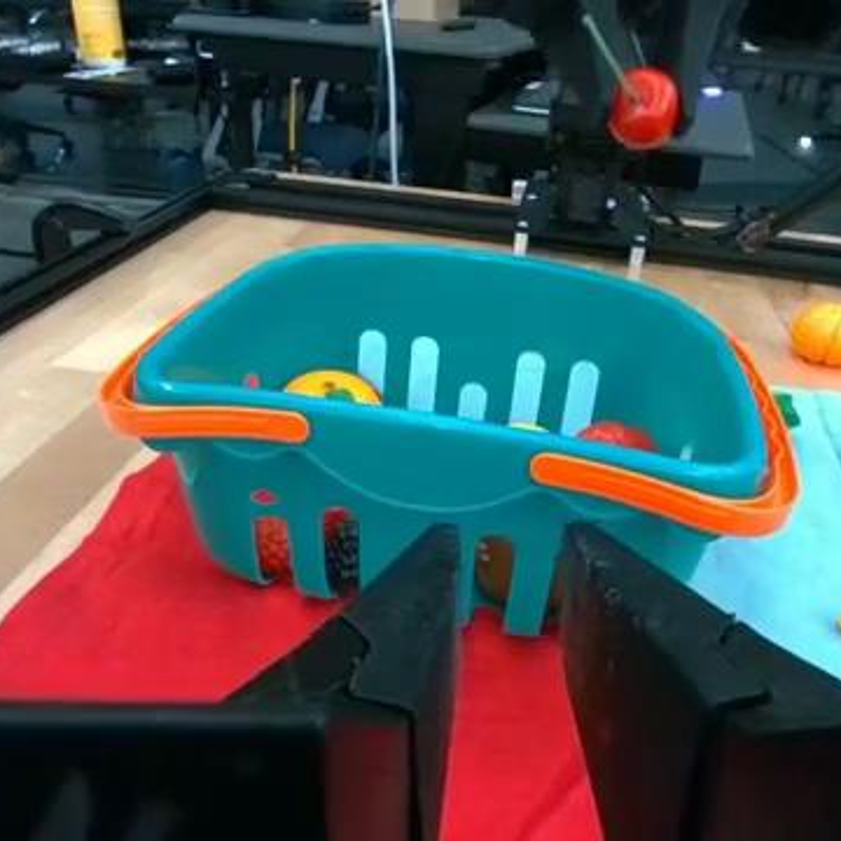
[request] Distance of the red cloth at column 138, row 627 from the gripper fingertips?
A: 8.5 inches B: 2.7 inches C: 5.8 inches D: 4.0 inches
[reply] A: 8.5 inches
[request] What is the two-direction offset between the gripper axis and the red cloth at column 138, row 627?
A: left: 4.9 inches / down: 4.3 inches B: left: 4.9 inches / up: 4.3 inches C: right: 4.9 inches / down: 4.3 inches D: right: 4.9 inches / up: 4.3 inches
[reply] A: left: 4.9 inches / down: 4.3 inches
